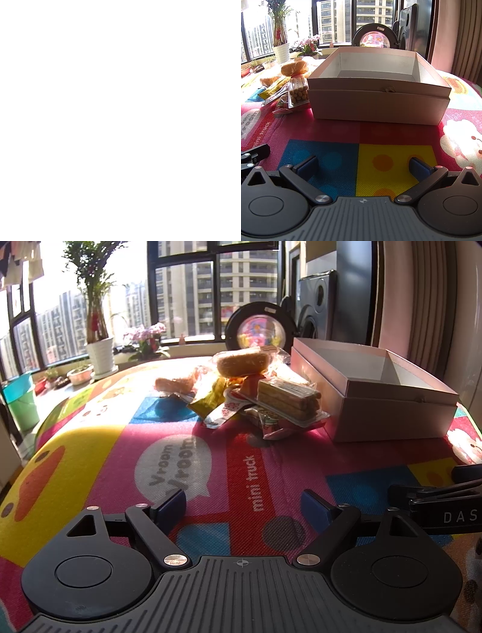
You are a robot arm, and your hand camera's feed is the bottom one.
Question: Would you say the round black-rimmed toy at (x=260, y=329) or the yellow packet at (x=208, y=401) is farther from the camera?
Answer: the round black-rimmed toy

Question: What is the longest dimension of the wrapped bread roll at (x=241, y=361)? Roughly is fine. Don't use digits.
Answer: seven centimetres

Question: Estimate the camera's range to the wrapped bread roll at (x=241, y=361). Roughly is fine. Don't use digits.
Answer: twenty-seven centimetres

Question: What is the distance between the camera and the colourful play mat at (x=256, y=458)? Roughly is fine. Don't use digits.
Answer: twenty-one centimetres

